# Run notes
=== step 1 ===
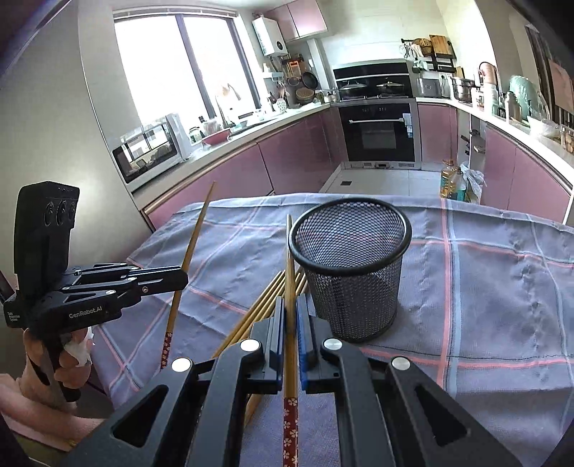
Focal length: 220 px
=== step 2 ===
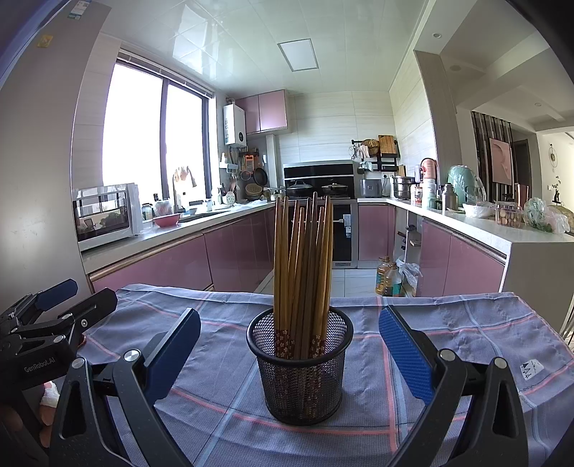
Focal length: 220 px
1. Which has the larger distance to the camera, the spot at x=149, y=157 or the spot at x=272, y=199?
spot at x=272, y=199
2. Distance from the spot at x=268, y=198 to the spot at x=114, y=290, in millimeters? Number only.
2370
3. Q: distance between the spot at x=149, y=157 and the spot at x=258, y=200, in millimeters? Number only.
1303
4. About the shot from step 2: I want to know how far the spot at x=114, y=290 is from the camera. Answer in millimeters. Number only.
586
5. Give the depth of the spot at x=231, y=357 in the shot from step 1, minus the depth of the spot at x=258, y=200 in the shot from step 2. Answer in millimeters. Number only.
-2376
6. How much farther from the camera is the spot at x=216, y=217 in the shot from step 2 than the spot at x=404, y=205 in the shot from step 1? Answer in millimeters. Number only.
1025
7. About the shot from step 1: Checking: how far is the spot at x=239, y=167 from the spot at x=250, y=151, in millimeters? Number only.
135
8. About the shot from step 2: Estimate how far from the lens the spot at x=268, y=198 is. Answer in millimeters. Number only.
2790
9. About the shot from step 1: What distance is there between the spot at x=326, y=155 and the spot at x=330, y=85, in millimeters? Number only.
1135
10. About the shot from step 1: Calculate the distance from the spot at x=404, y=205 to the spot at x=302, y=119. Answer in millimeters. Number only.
1566
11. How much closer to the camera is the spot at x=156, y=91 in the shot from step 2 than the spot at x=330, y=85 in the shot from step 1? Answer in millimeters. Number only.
831
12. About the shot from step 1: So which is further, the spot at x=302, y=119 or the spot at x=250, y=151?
spot at x=302, y=119
